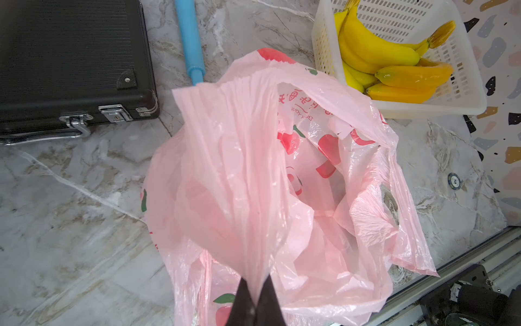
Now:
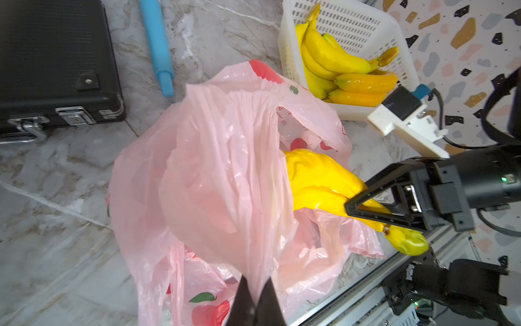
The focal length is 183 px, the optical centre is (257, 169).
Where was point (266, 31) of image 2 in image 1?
[299, 22]
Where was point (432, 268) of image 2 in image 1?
[485, 291]
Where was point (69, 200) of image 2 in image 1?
[108, 192]
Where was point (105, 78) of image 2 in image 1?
[142, 77]
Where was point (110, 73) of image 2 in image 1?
[146, 71]
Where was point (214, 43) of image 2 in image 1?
[244, 38]
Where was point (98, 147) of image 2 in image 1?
[134, 143]
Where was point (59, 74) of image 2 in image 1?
[102, 73]
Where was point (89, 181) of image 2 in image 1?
[125, 175]
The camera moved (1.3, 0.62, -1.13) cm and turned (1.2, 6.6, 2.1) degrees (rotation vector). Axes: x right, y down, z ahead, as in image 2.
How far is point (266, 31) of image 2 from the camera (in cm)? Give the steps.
Match in image 1: (299, 22)
Lens distortion: small, but non-square pixels can throw off triangulation
Depth by eye ≈ 44.5 cm
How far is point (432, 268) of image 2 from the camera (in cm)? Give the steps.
Match in image 1: (485, 291)
Lens distortion: small, but non-square pixels can throw off triangulation
Depth by eye ≈ 40.1 cm
